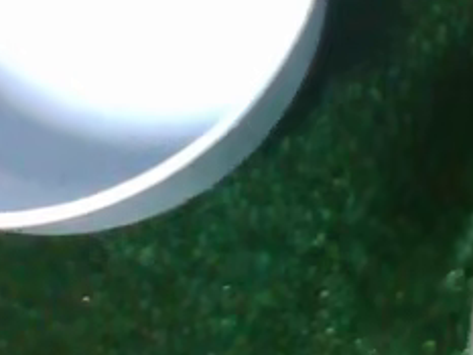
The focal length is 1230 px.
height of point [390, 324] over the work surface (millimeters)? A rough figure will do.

0 millimeters

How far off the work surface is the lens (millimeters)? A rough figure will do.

254 millimeters

